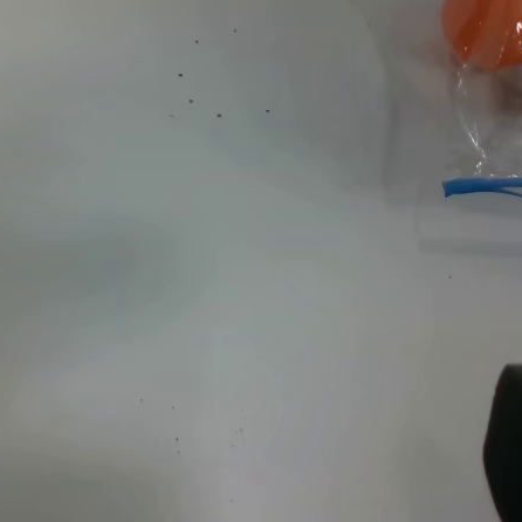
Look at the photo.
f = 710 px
- Side of the bag near x=507, y=136 with respect to the end effector: left or right?
= right
- Along the gripper's pointing direction, would the bag near x=507, y=136 lie beyond a 77 centimetres advance? Answer yes or no.
= no
